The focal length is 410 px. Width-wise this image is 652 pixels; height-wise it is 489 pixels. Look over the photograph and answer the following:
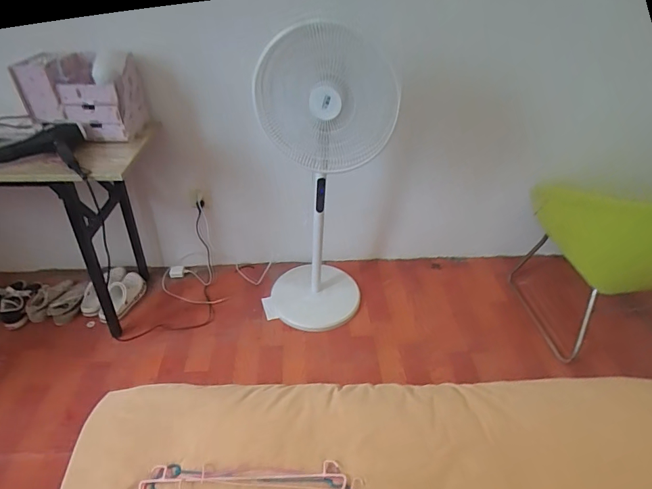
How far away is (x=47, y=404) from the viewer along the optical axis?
54.18 inches

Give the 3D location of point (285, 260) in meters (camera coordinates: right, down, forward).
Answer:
(-0.184, 0.073, 1.857)

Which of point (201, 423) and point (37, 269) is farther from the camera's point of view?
point (37, 269)

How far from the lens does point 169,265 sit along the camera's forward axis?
1.897 meters

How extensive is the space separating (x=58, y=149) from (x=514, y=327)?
1744 mm

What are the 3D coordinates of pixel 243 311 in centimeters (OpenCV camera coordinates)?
(-34.6, 28.1, 169.4)

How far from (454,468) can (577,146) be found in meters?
0.960

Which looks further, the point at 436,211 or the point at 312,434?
the point at 436,211

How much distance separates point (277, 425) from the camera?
2.889ft

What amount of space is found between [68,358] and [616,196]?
6.307ft

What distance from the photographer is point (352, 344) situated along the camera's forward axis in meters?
1.588

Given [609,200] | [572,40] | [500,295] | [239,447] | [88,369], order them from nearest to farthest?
1. [239,447]
2. [572,40]
3. [609,200]
4. [88,369]
5. [500,295]

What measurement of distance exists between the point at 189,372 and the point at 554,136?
4.816 ft

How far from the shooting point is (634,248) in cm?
125.7

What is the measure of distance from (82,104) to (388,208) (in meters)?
1.080

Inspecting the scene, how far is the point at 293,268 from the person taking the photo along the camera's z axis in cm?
185.2

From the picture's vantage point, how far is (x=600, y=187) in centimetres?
123.2

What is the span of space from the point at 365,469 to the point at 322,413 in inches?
5.79

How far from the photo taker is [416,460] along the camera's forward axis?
81.5cm

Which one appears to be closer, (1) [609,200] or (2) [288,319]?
(1) [609,200]

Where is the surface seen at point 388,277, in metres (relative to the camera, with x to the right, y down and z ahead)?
(0.284, 0.152, 1.841)

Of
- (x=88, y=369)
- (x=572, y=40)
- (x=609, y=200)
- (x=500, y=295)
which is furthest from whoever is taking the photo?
(x=500, y=295)

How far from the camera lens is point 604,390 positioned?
86.5cm
